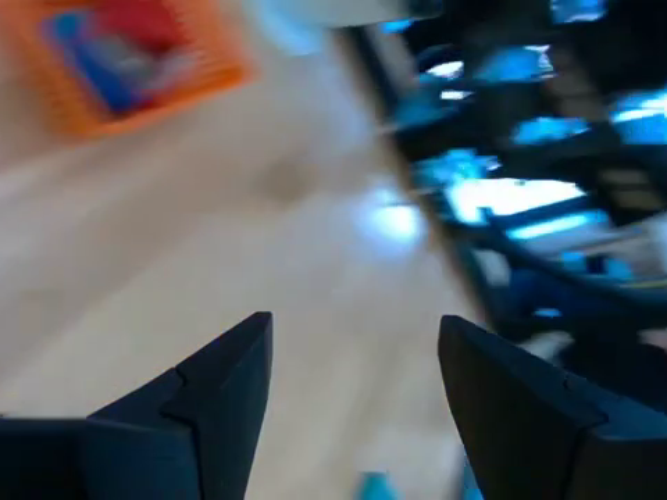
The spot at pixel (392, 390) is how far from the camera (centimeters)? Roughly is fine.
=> roughly 51 cm
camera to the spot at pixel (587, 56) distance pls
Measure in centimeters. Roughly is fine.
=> roughly 26 cm
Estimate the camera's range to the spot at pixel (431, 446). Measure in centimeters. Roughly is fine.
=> roughly 55 cm
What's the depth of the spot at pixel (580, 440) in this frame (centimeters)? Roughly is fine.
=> roughly 6 cm
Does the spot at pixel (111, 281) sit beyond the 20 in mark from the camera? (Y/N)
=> N
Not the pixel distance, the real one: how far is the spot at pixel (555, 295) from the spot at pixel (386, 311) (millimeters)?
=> roughly 358 mm
